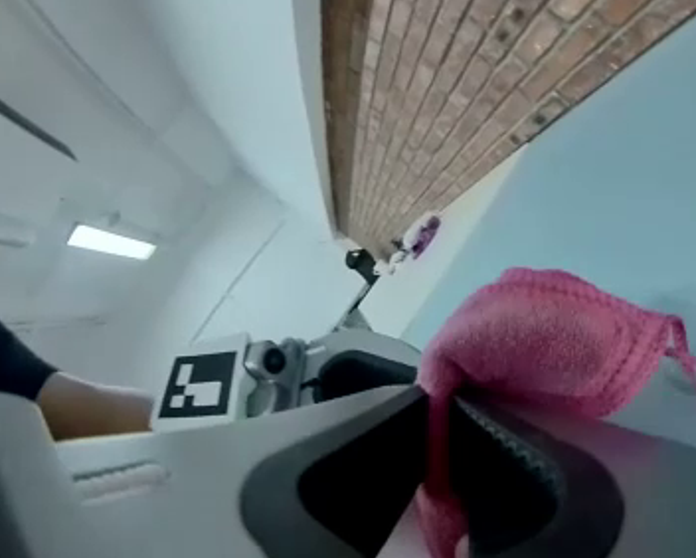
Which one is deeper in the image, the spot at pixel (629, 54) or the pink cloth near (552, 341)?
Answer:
the spot at pixel (629, 54)
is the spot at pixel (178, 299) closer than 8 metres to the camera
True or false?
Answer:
true
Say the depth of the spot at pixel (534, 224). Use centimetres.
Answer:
31.7 centimetres
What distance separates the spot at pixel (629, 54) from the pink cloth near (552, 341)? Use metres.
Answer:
0.521 metres
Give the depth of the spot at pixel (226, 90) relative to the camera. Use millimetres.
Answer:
1500 millimetres
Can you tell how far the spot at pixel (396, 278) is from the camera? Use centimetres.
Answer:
115.6 centimetres
